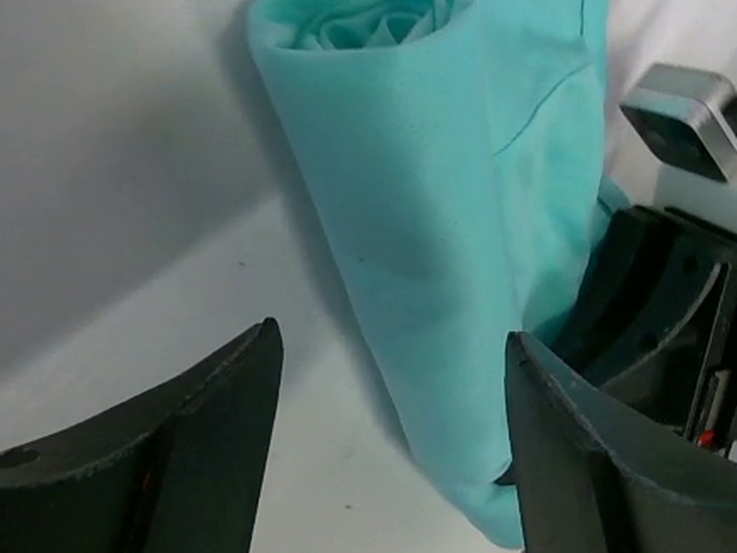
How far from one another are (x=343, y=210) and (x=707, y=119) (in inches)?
5.66

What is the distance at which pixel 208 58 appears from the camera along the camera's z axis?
6.47 inches

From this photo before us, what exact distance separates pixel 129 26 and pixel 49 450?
0.10m

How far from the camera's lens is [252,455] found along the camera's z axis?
130mm

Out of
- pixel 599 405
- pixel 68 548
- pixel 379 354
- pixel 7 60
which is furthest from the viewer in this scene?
pixel 379 354

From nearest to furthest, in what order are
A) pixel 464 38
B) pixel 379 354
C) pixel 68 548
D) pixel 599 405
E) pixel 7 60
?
pixel 68 548, pixel 599 405, pixel 7 60, pixel 464 38, pixel 379 354

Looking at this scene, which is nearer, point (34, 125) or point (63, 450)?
point (63, 450)

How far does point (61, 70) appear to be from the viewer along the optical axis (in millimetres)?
143

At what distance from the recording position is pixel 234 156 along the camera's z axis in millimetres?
177

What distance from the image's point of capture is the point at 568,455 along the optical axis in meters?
0.09

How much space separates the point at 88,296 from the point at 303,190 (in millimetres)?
66

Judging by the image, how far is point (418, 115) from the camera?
0.15 metres

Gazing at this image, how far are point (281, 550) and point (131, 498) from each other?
0.572 feet

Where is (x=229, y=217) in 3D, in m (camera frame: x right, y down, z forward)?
(-0.037, -0.016, 0.182)

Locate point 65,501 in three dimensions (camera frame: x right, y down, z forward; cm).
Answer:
(-2.8, 2.1, 6.5)

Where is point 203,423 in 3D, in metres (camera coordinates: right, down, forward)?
(-0.025, 0.022, 0.102)

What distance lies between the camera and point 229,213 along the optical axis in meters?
0.18

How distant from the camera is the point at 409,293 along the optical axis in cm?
18.2

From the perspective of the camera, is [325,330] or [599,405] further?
[325,330]

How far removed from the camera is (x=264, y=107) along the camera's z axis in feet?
0.59

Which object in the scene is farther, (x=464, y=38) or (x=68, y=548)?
(x=464, y=38)

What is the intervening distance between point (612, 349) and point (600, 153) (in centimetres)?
7.9

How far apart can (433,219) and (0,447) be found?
0.377ft
